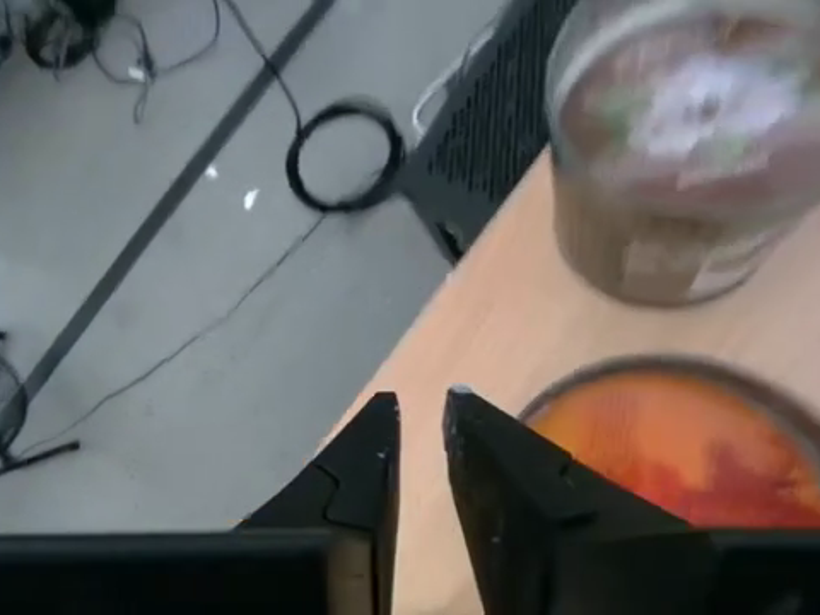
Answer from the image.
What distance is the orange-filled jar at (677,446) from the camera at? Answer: 7.1 inches
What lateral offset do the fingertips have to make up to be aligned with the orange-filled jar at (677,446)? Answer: right 3.6 inches
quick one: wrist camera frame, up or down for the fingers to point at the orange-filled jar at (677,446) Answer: down
